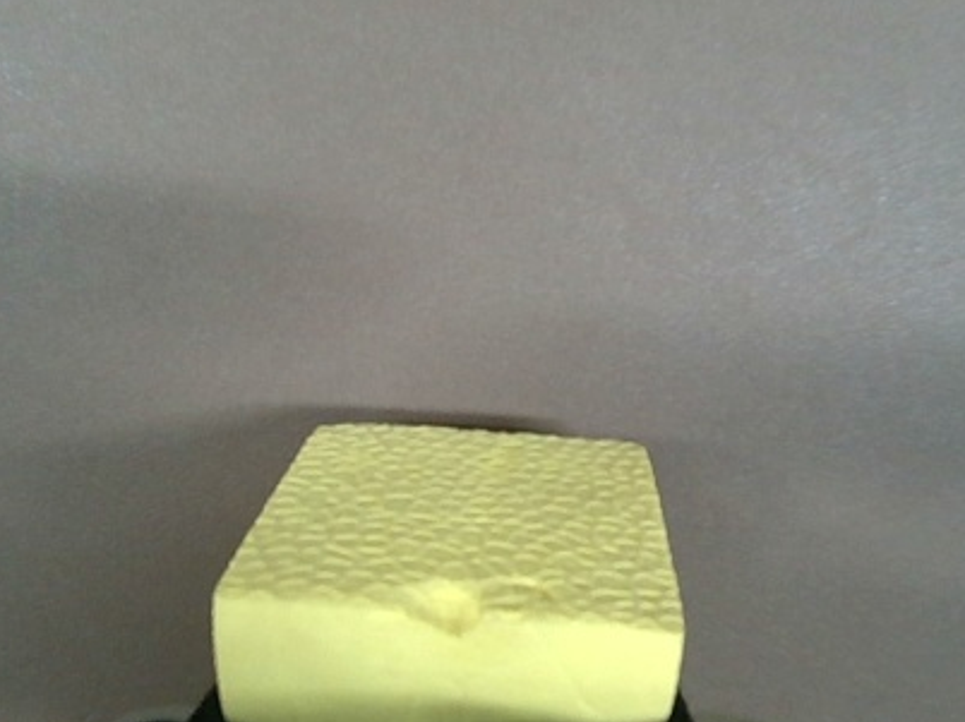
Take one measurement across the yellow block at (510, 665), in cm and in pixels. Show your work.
Real size ≈ 5.9 cm
Edges: (217, 665), (678, 665)
Size in the image = 678 - 217 = 461 px
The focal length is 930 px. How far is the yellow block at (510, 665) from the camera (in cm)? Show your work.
Depth = focal length * real size / size in the image = 930 * 5.9 / 461 = 11.9 cm
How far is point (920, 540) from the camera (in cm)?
20.5
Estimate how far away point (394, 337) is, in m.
0.186
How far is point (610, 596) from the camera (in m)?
0.121
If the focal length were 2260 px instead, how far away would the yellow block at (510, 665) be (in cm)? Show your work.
Depth = focal length * real size / size in the image = 2260 * 5.9 / 461 = 28.9 cm
